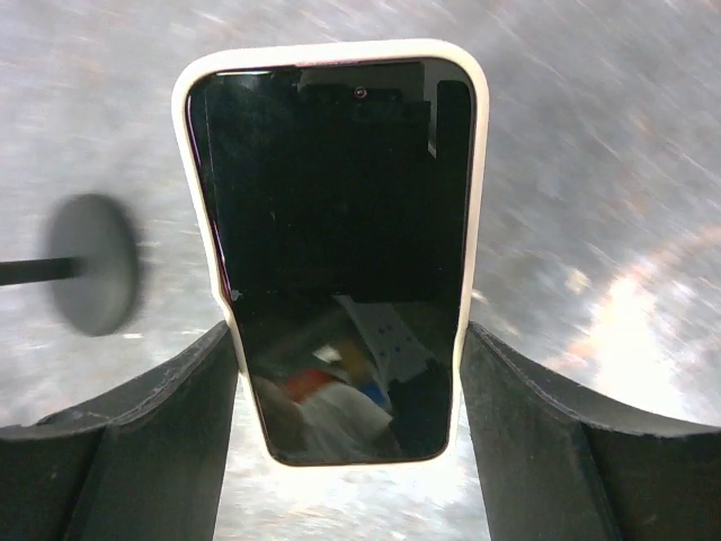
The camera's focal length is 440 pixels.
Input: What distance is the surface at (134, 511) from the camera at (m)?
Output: 0.074 m
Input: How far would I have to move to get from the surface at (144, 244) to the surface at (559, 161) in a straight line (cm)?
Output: 28.5 cm
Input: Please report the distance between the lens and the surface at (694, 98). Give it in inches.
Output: 7.1 in
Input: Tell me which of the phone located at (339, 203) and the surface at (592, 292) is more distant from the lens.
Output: the surface at (592, 292)
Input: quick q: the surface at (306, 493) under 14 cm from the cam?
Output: no
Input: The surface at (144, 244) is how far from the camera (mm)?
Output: 329 mm
